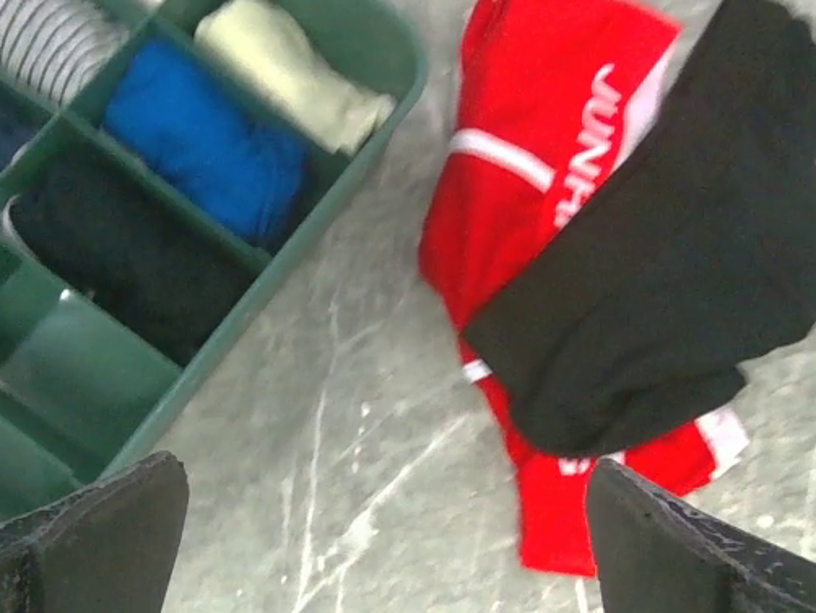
the black cloth seen at 673,283 lateral offset (inches; positive means right) = 5.6
